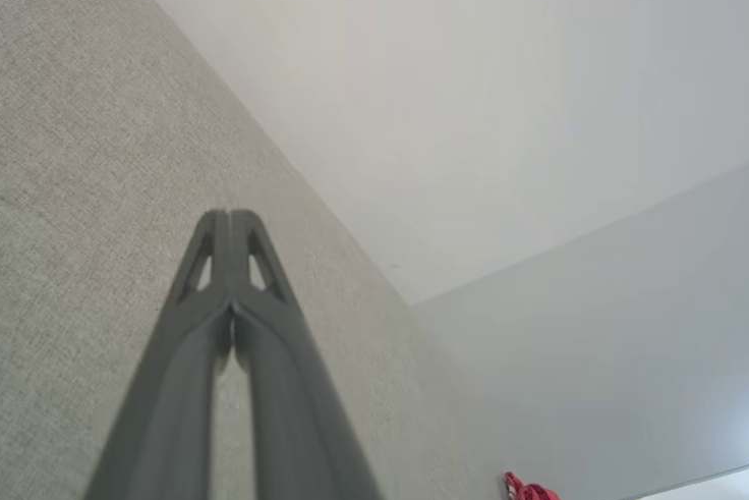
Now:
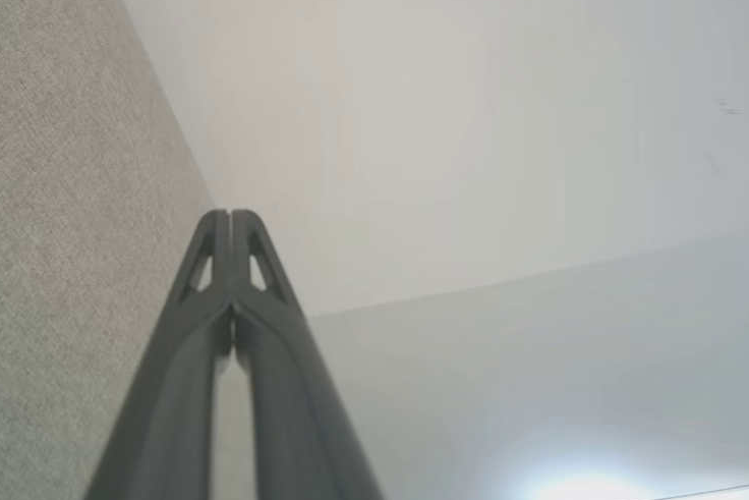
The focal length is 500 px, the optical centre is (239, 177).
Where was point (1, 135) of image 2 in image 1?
[120, 177]
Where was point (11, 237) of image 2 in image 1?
[148, 256]
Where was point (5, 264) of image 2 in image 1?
[149, 278]
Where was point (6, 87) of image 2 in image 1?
[114, 137]
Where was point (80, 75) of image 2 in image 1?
[169, 113]
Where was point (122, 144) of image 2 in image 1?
[219, 161]
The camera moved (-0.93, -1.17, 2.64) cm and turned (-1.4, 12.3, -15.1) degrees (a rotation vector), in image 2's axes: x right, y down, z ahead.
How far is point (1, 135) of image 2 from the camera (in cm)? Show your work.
In image 1: (120, 177)
Lens distortion: small
With the camera's turn undone = (120, 177) rotated by (1.4, -12.3, 15.1) degrees = (6, 116)
Shift in y = 116 - 135 = -19 px
Pixels from centre = 116 - 177 = -61 px
Depth = (focal length * move down - pixels from centre * move ahead) / shift = (500 * (-1.17) - (-61) * 2.64) / (-19) = (-585 - (-161.04)) / (-19) = -423.96 / (-19) = 22.3 cm
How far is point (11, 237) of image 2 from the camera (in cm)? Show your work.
In image 1: (148, 256)
Lens distortion: small
With the camera's turn undone = (148, 256) rotated by (1.4, -12.3, 15.1) degrees = (15, 206)
Shift in y = 206 - 237 = -31 px
Pixels from centre = 206 - 177 = 29 px
Depth = (focal length * move down - pixels from centre * move ahead) / shift = (500 * (-1.17) - 29 * 2.64) / (-31) = (-585 - 76.56) / (-31) = -661.56 / (-31) = 21.3 cm
